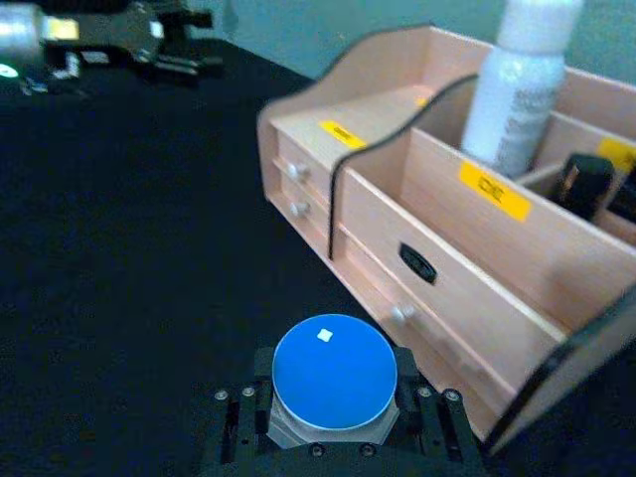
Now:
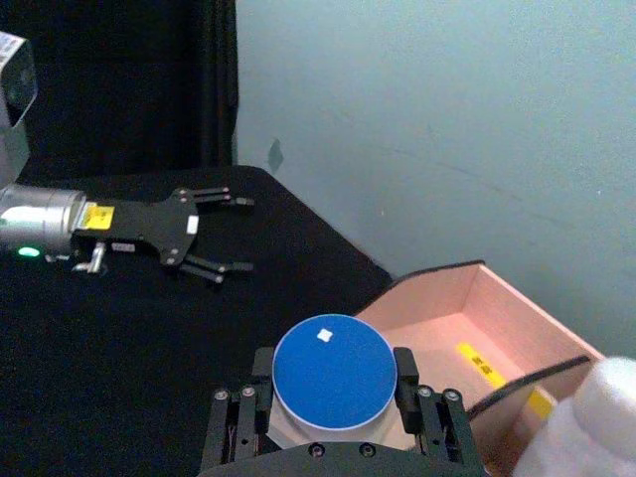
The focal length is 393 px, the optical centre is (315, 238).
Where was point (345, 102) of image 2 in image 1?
out of view
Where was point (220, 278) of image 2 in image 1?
[194, 72]
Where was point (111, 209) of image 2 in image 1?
[73, 21]
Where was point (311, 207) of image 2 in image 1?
[275, 61]
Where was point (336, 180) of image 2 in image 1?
[294, 20]
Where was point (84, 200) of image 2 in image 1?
[43, 14]
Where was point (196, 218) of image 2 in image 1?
[158, 24]
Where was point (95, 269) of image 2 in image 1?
[73, 74]
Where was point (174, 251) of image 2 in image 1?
[145, 52]
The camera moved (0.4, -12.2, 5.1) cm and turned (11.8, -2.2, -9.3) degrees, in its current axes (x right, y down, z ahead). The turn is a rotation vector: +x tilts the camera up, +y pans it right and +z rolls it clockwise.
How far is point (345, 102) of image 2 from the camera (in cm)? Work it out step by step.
In image 1: out of view, so can't triangulate
Depth by eye: about 58.4 cm
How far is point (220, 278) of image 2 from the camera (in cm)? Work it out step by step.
In image 1: (194, 72)
Lens distortion: small
Without the rotation = (194, 72) rotated by (-11.8, 2.2, 9.3) degrees = (238, 147)
Disparity in y = 147 - 278 = -131 px
Pixels from centre = 147 - 238 = -91 px
Depth = (focal length * move down - pixels from centre * move ahead) / disparity = (393 * (-12.2) - (-91) * 5.1) / (-131) = (-4794.6 - (-464.1)) / (-131) = -4330.5 / (-131) = 33.1 cm
